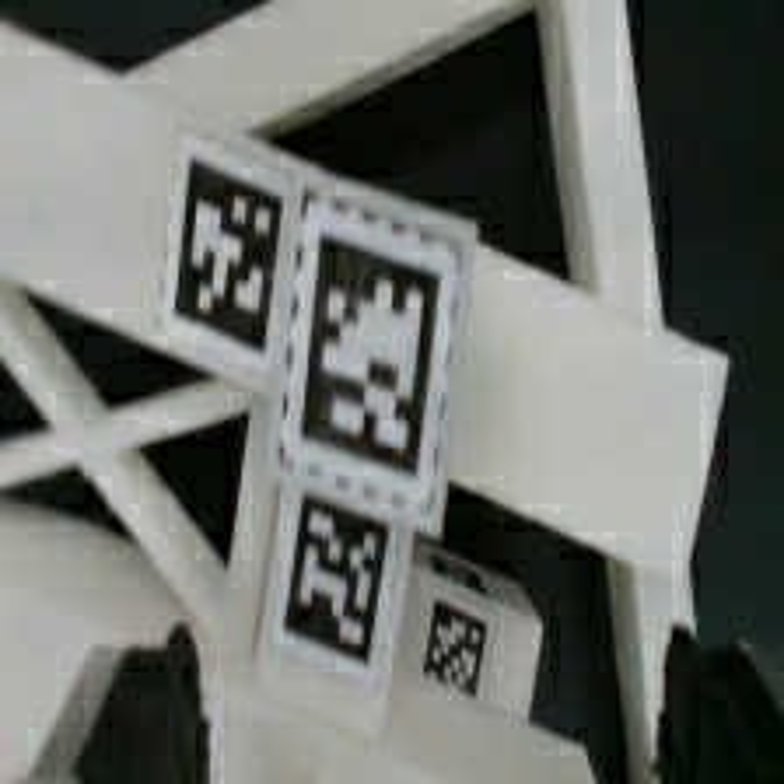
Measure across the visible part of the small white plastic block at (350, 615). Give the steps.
True size ≈ 2.9 cm
Edge pixels: (268, 602), (396, 623)
Size in the image = sqrt((396 - 268)^2 + (623 - 602)^2) = 130 px
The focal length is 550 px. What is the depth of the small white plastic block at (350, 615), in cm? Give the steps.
Depth = focal length * true size / size in the image = 550 * 2.9 / 130 = 12.3 cm
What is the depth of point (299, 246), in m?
0.09
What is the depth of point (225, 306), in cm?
11.6
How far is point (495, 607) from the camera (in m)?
0.20
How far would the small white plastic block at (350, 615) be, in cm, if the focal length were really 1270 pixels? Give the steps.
Depth = focal length * true size / size in the image = 1270 * 2.9 / 130 = 28.3 cm
